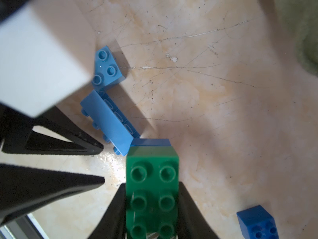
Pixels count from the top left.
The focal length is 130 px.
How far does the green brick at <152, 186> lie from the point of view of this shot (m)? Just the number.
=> 0.082
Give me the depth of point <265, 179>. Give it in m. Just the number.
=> 0.177
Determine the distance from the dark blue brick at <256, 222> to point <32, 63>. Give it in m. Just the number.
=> 0.227
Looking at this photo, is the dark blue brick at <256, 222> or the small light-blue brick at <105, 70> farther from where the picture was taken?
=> dark blue brick
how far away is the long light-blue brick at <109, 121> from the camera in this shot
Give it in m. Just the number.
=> 0.126
